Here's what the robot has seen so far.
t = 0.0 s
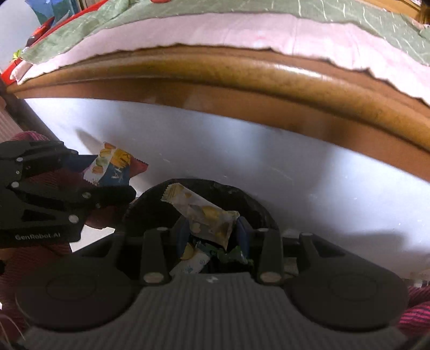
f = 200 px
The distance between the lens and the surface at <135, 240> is 84 mm.
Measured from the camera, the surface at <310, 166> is 209 mm away.
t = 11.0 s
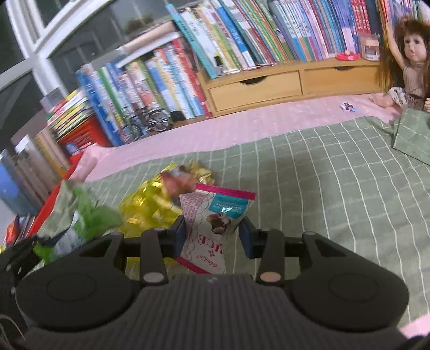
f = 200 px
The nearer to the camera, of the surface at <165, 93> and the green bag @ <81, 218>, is the green bag @ <81, 218>.
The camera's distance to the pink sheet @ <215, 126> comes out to 471 mm.
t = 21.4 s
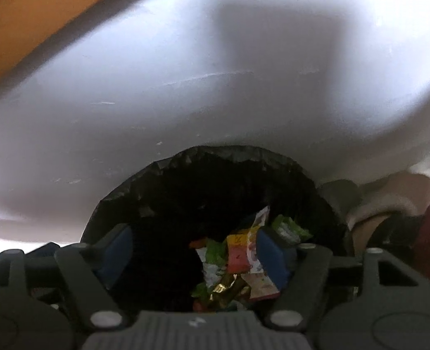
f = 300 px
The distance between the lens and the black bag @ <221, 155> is 270 mm.
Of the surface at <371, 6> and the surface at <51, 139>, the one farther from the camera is the surface at <51, 139>.
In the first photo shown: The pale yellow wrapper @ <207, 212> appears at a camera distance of 136 mm.
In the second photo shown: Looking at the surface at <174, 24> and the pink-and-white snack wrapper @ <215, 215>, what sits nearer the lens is the pink-and-white snack wrapper @ <215, 215>.
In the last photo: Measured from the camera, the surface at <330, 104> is 247 mm away.
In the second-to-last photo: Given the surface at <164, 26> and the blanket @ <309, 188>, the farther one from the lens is the surface at <164, 26>.
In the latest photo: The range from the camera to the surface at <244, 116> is 244 mm.
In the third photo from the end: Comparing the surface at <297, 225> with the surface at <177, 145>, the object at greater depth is the surface at <297, 225>.
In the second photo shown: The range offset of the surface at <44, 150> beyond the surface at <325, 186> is 278 mm.
